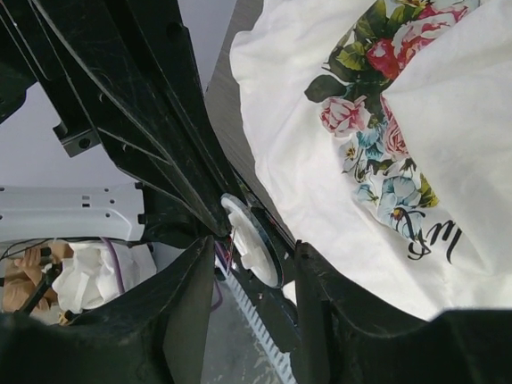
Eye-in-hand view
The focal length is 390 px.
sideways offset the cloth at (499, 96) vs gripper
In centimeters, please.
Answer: Should be 12.5 centimeters to the right.
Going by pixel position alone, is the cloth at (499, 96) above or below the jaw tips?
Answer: In the frame, the cloth at (499, 96) is above the jaw tips.
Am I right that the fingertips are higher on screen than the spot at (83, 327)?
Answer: Yes.
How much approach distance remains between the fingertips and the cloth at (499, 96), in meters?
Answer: Approx. 0.083 meters.
